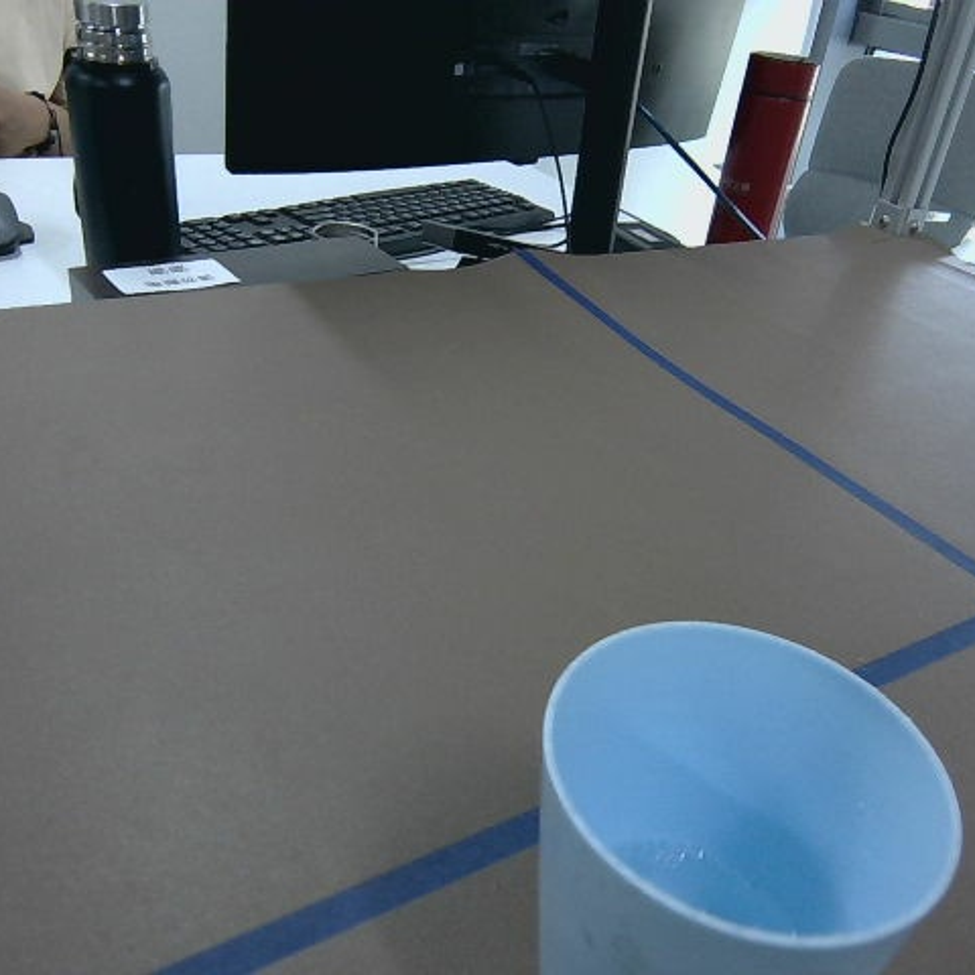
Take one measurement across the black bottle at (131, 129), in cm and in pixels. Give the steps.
Physical size ≈ 6.5 cm
Edge pixels: (72, 135), (169, 126)
Size in pixels = √((169 - 72)² + (135 - 126)²) = 97 px
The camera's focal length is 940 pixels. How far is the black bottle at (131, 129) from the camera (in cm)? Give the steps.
Depth = focal length · physical size / size in pixels = 940 · 6.5 / 97 = 63.0 cm
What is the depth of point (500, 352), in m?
0.523
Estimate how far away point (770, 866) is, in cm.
21.7
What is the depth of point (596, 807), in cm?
21.6
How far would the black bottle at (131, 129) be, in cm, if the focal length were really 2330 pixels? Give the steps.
Depth = focal length · physical size / size in pixels = 2330 · 6.5 / 97 = 156.1 cm
